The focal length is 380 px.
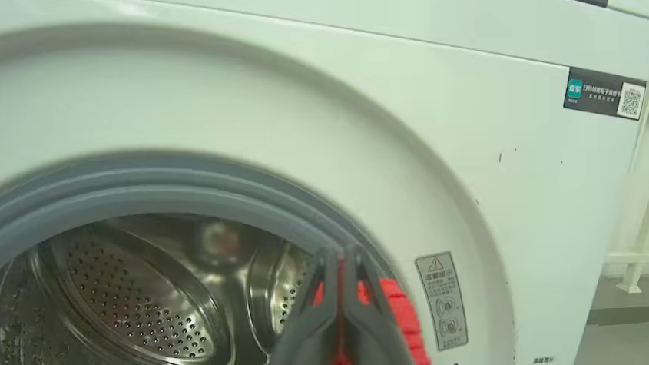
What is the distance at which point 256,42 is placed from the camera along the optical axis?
0.174m

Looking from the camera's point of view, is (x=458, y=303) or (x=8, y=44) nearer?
(x=8, y=44)

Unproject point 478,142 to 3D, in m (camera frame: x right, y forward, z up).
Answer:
(0.087, 0.212, 0.022)

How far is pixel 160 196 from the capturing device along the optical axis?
19.3cm

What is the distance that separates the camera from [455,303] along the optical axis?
0.842 ft

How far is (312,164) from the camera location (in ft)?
0.679

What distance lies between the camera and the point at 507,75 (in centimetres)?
20.9

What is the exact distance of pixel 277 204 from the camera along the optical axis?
0.209 m

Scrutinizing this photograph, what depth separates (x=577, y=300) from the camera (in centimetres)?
25.9

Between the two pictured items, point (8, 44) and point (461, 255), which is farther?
point (461, 255)

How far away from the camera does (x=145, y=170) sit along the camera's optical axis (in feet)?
0.622

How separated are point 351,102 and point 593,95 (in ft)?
0.511

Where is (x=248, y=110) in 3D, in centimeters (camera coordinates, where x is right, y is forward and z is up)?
(-3.8, 19.1, 3.6)

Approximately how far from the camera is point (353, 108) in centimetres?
19.8

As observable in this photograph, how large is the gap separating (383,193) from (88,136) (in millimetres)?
154

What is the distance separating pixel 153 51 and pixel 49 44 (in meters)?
0.041

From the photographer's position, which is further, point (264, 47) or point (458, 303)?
point (458, 303)

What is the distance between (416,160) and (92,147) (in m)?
0.166

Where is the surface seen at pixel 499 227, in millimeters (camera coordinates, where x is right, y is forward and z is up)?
(108, 228, -29)

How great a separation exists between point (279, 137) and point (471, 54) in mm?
113

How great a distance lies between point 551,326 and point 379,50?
0.748ft
